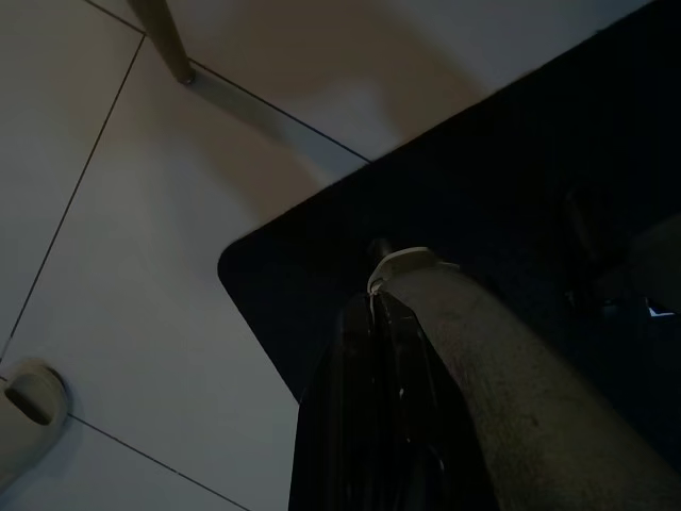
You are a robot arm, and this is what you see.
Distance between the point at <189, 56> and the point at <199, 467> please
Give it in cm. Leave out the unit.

58.0

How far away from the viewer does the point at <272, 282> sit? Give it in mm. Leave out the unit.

600

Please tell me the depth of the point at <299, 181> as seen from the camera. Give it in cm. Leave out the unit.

57.1

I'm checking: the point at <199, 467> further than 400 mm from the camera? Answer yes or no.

yes

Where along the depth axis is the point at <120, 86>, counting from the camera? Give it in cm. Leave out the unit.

54.3

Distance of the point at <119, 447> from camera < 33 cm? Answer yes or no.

no

